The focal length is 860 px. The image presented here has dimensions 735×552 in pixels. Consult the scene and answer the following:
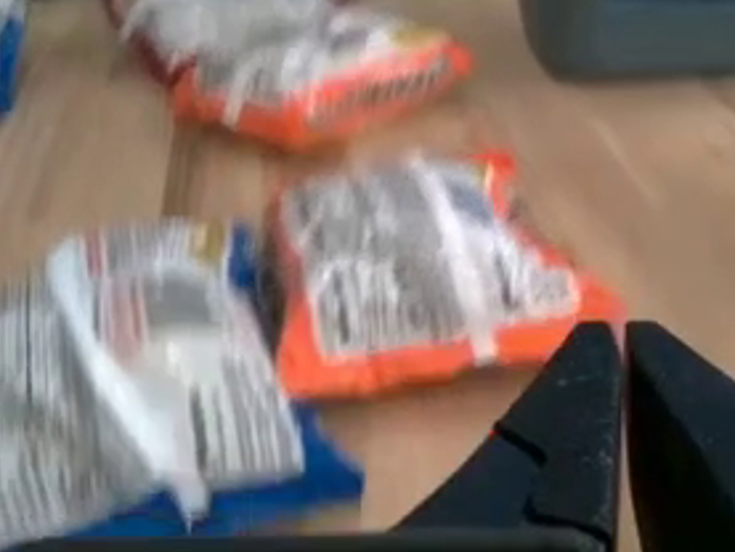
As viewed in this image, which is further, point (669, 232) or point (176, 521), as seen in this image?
point (669, 232)

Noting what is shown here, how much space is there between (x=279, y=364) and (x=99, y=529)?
6.8 cm

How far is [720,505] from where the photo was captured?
0.209 ft

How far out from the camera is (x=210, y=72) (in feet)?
1.55

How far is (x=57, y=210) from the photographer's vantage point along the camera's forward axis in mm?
423

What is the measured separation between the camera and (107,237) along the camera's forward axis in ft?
1.08

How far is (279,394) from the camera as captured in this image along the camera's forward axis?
275mm

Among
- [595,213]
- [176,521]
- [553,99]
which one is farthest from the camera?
[553,99]

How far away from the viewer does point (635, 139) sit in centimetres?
44.9

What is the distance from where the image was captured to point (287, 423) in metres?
0.27

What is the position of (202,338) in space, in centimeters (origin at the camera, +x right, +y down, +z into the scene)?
(-4.9, 1.9, 28.6)

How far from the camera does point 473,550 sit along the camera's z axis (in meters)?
0.04

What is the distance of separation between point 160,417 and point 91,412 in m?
0.02

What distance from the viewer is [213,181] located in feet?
1.44

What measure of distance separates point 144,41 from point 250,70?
12.0cm

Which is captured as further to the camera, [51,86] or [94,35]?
[94,35]

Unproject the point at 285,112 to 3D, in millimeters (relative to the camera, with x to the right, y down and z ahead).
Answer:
(-38, -80, 432)

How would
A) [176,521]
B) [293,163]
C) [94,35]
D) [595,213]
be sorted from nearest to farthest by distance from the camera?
[176,521]
[595,213]
[293,163]
[94,35]

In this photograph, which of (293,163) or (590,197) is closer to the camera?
(590,197)

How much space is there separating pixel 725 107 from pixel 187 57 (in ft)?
1.03

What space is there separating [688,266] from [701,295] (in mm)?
20

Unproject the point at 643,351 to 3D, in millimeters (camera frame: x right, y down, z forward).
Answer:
(30, 8, 90)

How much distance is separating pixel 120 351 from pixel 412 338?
90mm
